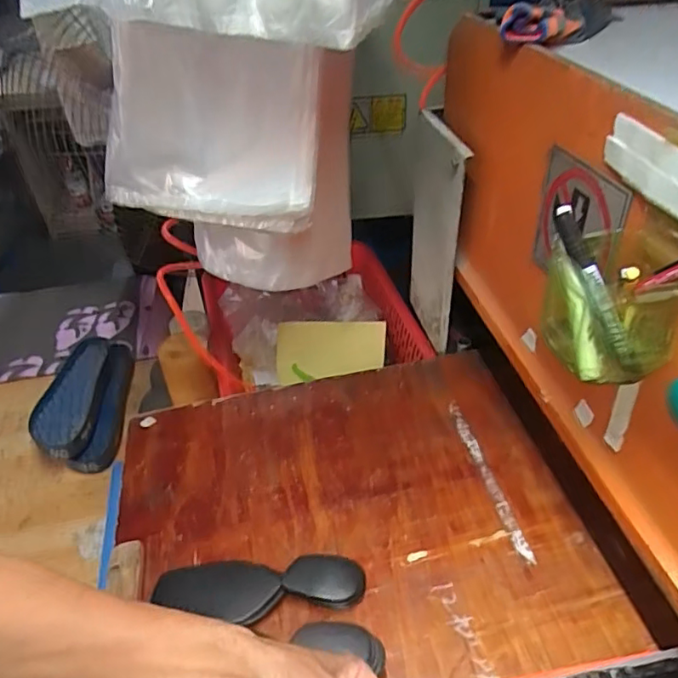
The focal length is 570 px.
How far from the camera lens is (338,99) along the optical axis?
0.579 m

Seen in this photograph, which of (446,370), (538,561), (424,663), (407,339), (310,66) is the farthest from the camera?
(407,339)

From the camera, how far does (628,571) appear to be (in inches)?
23.01

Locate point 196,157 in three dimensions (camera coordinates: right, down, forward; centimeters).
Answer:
(-13.3, -17.0, 53.7)

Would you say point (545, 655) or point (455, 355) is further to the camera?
point (455, 355)

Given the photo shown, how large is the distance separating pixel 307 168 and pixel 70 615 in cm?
39.4

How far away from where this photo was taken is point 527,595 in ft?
1.879

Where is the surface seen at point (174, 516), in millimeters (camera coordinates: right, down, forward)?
(-188, 204, 665)

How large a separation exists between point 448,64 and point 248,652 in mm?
702

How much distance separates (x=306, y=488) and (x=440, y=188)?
1.465 feet

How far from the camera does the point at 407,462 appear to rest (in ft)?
2.352

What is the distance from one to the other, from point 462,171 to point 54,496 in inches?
32.10

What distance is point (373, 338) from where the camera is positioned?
103.2 centimetres

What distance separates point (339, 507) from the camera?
66.0 centimetres

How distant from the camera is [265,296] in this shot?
109.5cm

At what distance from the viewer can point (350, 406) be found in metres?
0.793

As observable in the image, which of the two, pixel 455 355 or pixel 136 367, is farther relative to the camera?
pixel 136 367

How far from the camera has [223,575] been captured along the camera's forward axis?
57.6cm

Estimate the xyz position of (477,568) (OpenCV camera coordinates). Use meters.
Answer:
(0.145, 0.241, 0.599)

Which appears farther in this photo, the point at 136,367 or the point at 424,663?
the point at 136,367

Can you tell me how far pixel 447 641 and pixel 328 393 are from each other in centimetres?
36.0

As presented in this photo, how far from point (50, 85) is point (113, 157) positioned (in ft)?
6.958

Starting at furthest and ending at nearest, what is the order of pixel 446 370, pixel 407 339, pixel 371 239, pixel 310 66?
1. pixel 371 239
2. pixel 407 339
3. pixel 446 370
4. pixel 310 66
